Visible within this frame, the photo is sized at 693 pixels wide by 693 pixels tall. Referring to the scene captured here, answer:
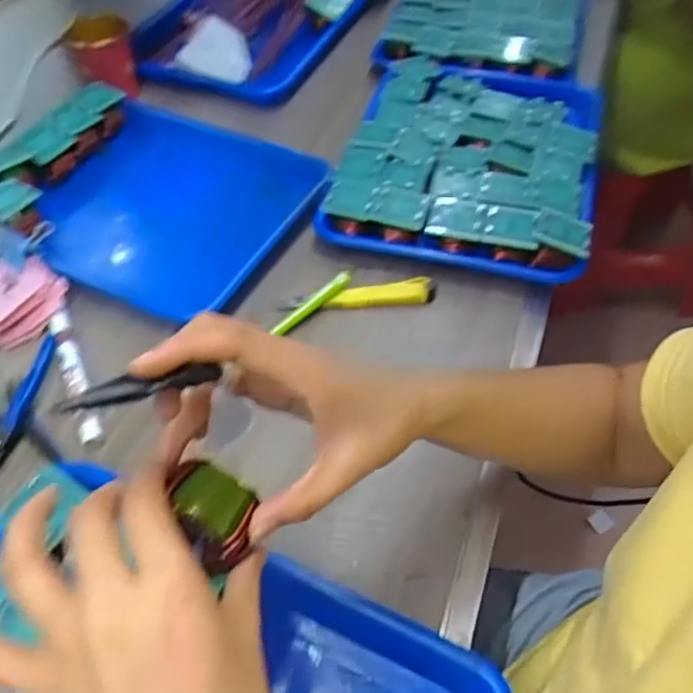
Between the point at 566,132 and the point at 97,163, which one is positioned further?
the point at 97,163

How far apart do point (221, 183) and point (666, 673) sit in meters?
0.61

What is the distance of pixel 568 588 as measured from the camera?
20.90 inches

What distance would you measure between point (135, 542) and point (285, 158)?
0.54 meters

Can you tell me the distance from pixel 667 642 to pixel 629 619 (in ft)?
0.10

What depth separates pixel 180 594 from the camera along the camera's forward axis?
0.694 feet

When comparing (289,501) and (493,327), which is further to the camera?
(493,327)

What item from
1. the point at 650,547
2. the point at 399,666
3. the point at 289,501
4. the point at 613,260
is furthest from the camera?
the point at 613,260

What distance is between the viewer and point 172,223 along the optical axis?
708 millimetres

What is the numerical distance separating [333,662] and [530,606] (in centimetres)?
21.9

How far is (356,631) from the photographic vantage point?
377 mm

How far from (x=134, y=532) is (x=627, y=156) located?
1.21 metres

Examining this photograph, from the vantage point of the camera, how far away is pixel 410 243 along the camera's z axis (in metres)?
0.58

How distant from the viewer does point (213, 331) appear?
0.835ft

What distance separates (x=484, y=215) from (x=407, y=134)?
0.14 metres

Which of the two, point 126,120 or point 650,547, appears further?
point 126,120

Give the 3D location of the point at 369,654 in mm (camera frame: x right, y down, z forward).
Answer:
(14, 181, 374)

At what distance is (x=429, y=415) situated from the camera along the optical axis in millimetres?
317

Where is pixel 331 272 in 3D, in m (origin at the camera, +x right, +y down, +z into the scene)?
(-0.015, -0.072, 0.623)

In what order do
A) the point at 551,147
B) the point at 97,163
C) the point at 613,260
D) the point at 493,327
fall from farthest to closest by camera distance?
1. the point at 613,260
2. the point at 97,163
3. the point at 551,147
4. the point at 493,327

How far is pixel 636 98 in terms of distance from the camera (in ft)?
3.57

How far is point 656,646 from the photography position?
0.26 m

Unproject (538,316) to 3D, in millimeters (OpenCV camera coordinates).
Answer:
(166, -26, 551)
